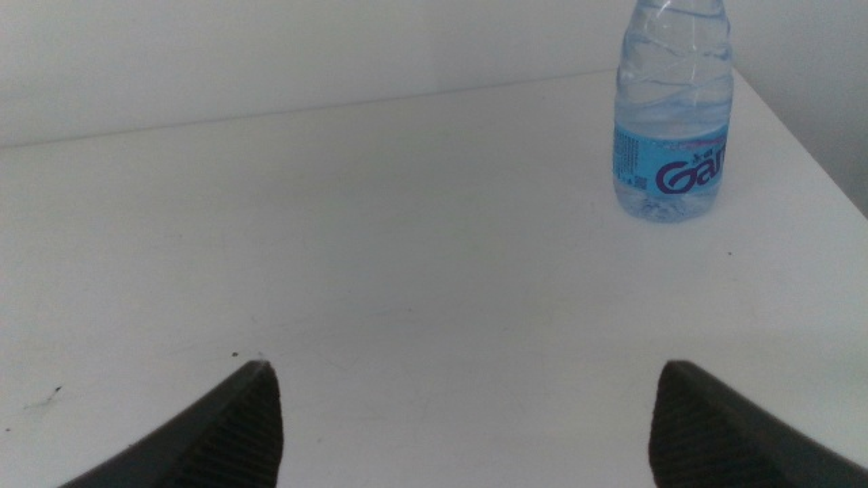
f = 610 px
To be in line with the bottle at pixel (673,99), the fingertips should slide 12.4 cm right.
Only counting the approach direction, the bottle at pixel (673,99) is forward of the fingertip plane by 24.5 cm.
